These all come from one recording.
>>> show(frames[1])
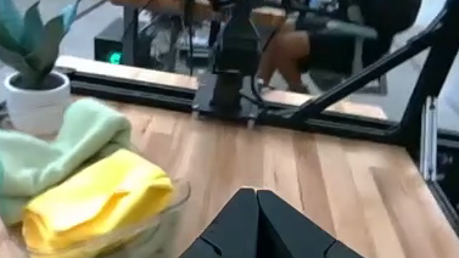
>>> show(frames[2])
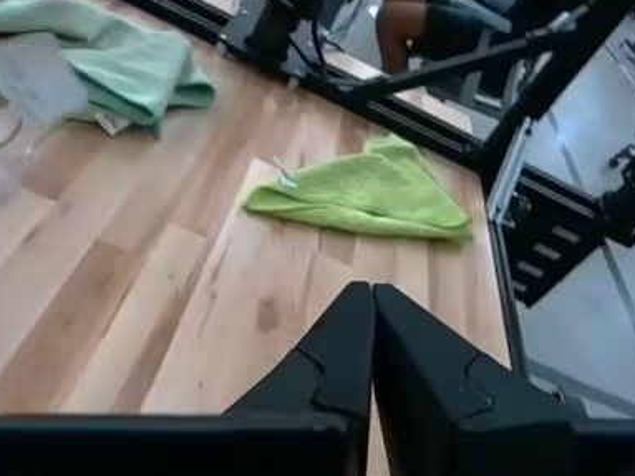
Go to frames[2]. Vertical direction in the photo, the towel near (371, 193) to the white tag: up.
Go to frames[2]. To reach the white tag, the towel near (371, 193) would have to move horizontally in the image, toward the left.
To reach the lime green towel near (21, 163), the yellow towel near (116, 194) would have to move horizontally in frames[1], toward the left.
